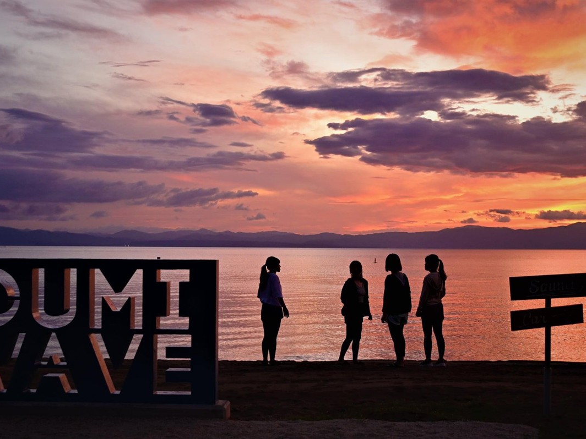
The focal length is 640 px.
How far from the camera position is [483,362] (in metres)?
14.4

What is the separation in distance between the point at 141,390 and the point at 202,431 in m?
1.26

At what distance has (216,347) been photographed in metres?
8.43

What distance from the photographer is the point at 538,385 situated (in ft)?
33.7

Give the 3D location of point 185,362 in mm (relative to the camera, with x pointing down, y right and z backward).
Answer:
(3496, -2618, -15684)

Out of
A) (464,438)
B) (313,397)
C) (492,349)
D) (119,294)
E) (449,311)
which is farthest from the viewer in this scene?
(119,294)

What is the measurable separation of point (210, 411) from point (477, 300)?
4588 centimetres

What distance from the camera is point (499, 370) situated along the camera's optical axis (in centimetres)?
1238

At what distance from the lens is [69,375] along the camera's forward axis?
12028 mm

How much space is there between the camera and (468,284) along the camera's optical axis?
72.1 metres

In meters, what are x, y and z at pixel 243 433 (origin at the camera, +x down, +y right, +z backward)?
(2.43, -0.56, -7.27)

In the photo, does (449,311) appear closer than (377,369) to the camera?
No

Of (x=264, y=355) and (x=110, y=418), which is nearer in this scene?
(x=110, y=418)

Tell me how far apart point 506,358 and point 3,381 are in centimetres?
1840

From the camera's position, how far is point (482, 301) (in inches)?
1988

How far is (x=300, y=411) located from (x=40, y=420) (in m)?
3.30

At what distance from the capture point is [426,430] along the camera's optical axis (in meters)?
7.39

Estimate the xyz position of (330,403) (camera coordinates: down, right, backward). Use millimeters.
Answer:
(2603, 533, -9072)

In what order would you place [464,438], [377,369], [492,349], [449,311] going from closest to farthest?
[464,438], [377,369], [492,349], [449,311]

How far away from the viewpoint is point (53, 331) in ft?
28.2

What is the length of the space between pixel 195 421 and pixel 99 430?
112cm

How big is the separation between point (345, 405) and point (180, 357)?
241 cm

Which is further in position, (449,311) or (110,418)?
(449,311)
